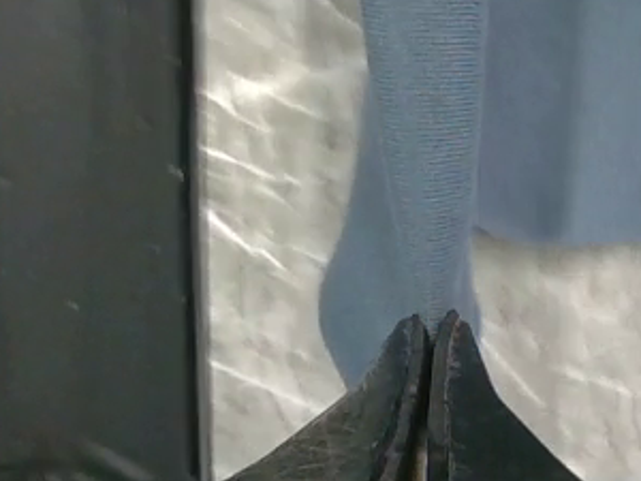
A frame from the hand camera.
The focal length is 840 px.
What's the distance to the point at 253,184 from the camera position?
Answer: about 11.3 inches
Find the depth of the point at 614,388.
Answer: about 11.1 inches
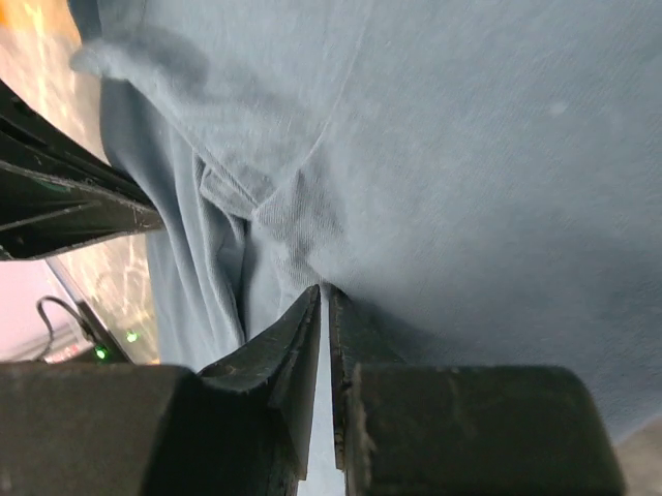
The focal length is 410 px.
What's the distance to the point at 515,349 from the camera position?
Answer: about 4.2 inches
Find the depth of the point at 427,20.
Answer: about 3.5 inches
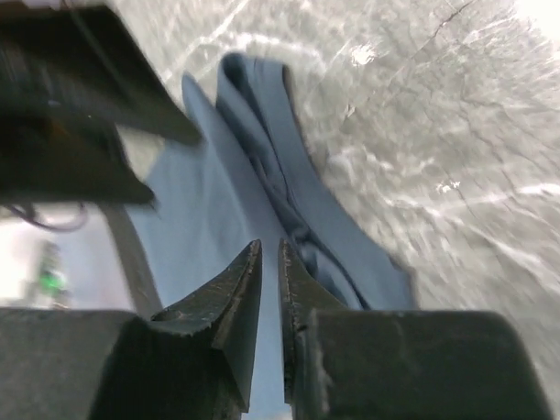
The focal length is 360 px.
What's the distance to the point at 16,105 from the camera position?
Answer: about 5.2 inches
Find the depth of the point at 483,235.
Answer: about 6.9 inches
